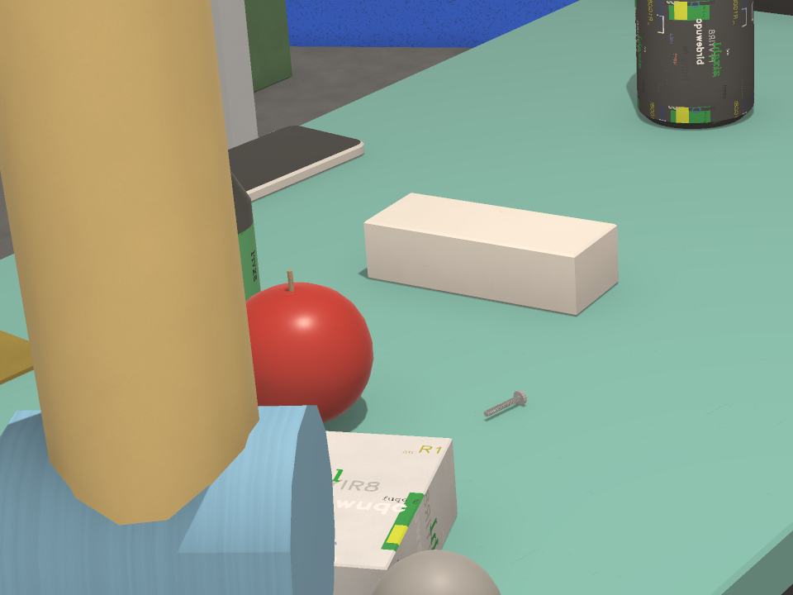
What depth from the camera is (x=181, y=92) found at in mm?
569

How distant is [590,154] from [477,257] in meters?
0.235

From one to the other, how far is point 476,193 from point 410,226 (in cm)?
14.7

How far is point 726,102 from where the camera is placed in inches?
51.89

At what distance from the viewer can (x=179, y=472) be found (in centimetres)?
61.0

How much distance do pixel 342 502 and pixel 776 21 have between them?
83.1 centimetres

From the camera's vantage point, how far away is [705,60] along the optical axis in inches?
51.33

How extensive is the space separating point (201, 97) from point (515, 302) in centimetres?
52.8

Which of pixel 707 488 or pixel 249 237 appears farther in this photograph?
pixel 249 237

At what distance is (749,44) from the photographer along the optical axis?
1.319 meters

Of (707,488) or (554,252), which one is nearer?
(707,488)

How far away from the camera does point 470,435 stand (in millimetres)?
953

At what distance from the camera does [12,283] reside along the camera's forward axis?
116.6cm

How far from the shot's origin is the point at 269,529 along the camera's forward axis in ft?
2.001

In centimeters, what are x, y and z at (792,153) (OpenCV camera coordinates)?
(24.6, -8.9, 127.3)

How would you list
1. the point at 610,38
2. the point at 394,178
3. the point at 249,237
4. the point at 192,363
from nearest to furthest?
1. the point at 192,363
2. the point at 249,237
3. the point at 394,178
4. the point at 610,38

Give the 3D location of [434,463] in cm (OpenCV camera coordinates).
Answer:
(1.6, 6.9, 85.0)

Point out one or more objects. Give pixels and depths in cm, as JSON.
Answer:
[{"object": "bolt", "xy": [517, 399], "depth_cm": 97.5}]
